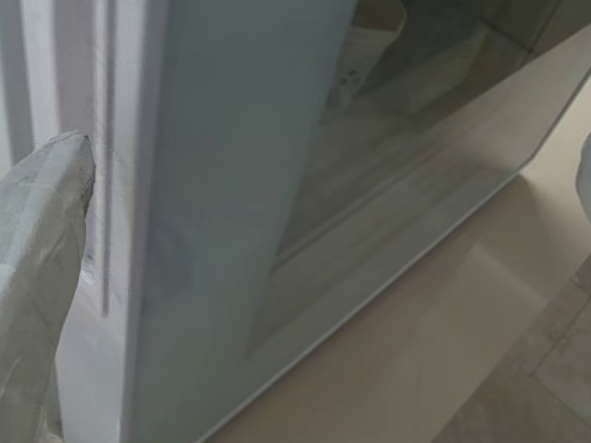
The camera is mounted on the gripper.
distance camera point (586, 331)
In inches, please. 64.3 in
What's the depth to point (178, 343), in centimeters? 22.9 cm
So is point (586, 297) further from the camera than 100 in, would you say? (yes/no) No
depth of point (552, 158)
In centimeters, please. 56.1 cm
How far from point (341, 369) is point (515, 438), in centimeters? 116.6 cm
